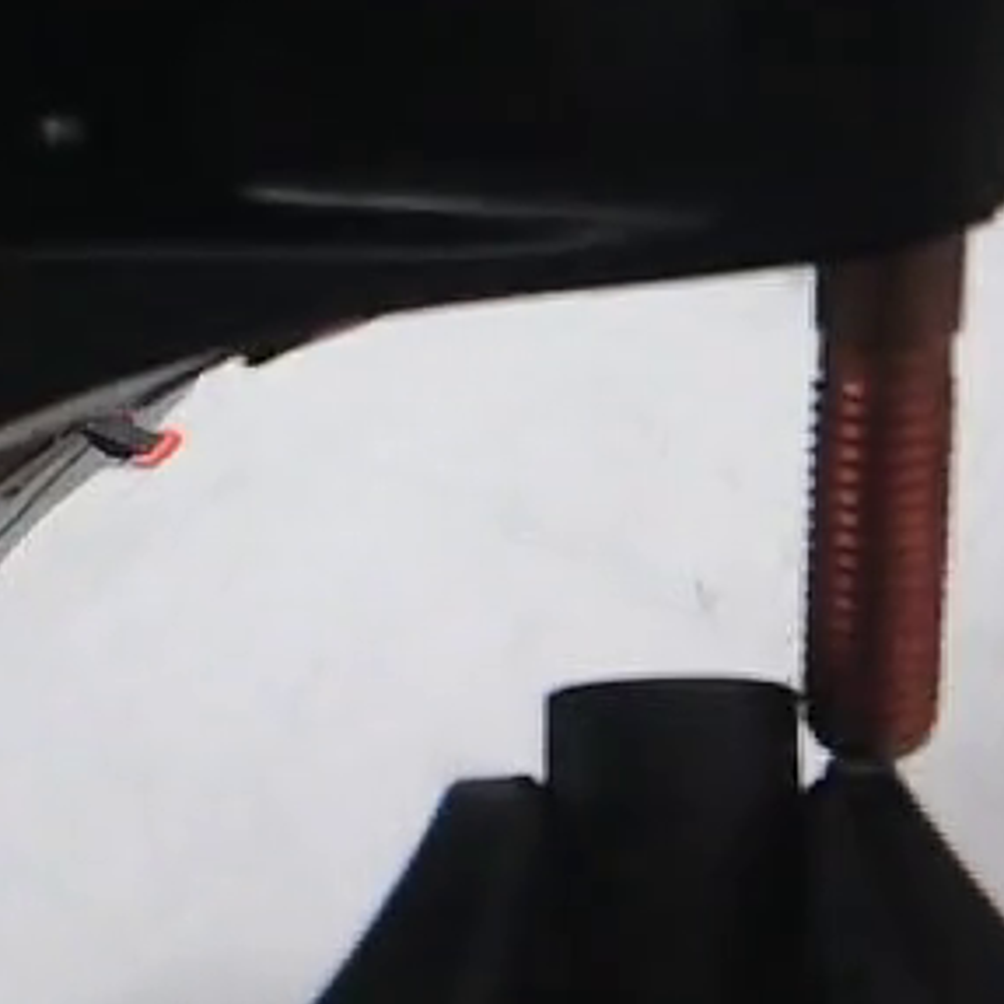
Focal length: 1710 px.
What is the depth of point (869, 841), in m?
0.10
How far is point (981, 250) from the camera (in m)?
0.53
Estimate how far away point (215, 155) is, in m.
0.12
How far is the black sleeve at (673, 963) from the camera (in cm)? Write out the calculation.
Real span ≈ 1.5 cm
Endpoints: (554, 963), (802, 963)
Span in pixels = 802 - 554 = 248 px
Depth = focal length × real span / span in pixels = 1710 × 1.5 / 248 = 10.3 cm
